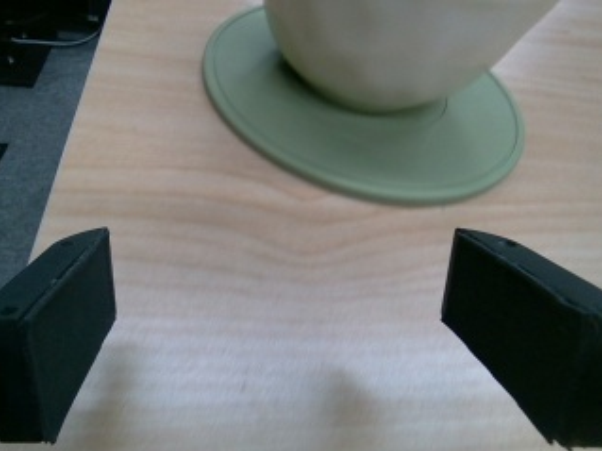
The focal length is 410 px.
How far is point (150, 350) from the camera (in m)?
0.114
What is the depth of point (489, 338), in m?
0.083
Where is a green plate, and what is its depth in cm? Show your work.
Location: (425, 155)
Edge pixels: (205, 72), (515, 160)
Span in the image = √((515 − 205)² + (160 − 72)²) = 322 px
Actual span ≈ 14.4 cm
Depth = focal length × actual span / span in the image = 410 × 14.4 / 322 = 18.3 cm
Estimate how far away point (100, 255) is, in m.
0.087
